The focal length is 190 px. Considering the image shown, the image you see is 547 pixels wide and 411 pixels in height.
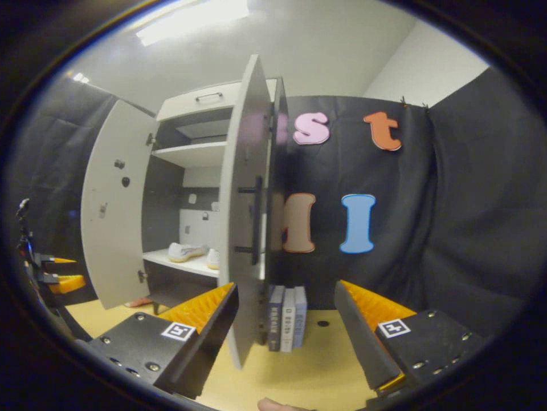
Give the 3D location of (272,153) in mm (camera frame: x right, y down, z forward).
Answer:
(-5, -164, 488)

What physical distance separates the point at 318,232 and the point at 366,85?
2.212 metres

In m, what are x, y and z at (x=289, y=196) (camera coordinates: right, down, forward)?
(0.075, -0.051, 0.876)

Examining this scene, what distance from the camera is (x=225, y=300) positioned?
11.2cm

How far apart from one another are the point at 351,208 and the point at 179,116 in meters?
0.893

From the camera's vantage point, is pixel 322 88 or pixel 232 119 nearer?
pixel 232 119

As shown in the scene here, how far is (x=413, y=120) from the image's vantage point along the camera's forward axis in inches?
27.77

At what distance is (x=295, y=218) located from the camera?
86.6 centimetres

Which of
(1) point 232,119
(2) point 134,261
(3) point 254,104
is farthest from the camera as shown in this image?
(2) point 134,261

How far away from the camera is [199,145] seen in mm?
590

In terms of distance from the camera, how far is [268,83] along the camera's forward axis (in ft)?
1.803

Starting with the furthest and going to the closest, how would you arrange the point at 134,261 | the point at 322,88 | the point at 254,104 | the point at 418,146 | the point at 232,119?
the point at 322,88, the point at 418,146, the point at 134,261, the point at 254,104, the point at 232,119

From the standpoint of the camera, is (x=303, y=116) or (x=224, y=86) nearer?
(x=224, y=86)

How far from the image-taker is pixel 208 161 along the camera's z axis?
2.484ft

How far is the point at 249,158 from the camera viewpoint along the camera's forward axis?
13.17 inches

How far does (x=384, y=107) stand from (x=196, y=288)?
4.807 ft

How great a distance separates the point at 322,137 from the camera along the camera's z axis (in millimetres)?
865

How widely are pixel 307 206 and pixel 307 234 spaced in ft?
0.511

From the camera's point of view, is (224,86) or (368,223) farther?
(368,223)

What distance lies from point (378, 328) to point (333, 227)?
807 millimetres

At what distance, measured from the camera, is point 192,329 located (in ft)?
0.212

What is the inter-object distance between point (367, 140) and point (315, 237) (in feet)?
2.061

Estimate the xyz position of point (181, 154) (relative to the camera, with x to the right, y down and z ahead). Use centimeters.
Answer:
(-37.6, -23.5, 65.1)
